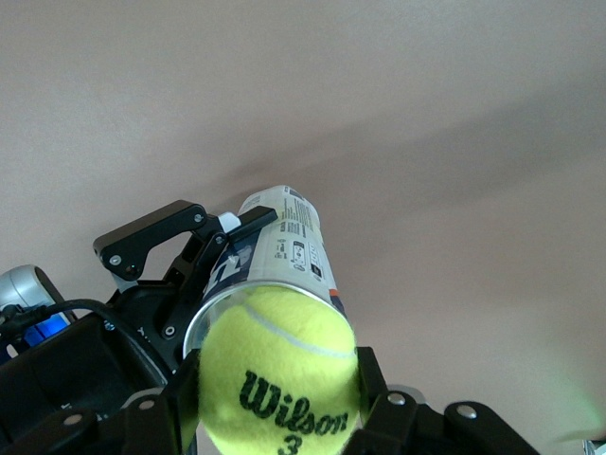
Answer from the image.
* **the spot at pixel (80,422)/the spot at pixel (89,212) closer to camera:** spot at pixel (80,422)
* **the spot at pixel (191,219) range from camera (m):** 0.22
* **direct distance the spot at pixel (191,219)–the spot at pixel (578,426) (m):** 0.62
* **lens-to-spot at pixel (578,426) distance (m):** 0.52
* **range to the spot at pixel (243,192) (m):** 0.40
* **measured distance the spot at pixel (243,192) to the spot at pixel (89,212) (m):** 0.19
* **range to the spot at pixel (29,55) (m):** 0.35
